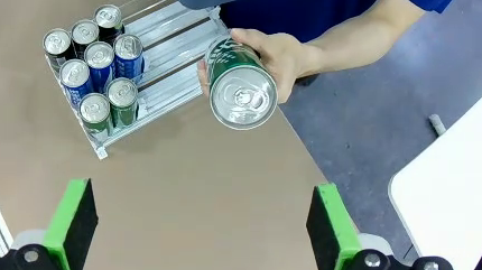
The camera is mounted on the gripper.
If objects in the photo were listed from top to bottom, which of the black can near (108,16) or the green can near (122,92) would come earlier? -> The black can
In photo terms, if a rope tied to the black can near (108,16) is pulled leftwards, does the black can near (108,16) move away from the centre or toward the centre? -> Away from the centre
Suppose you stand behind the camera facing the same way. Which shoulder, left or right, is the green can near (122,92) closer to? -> Left
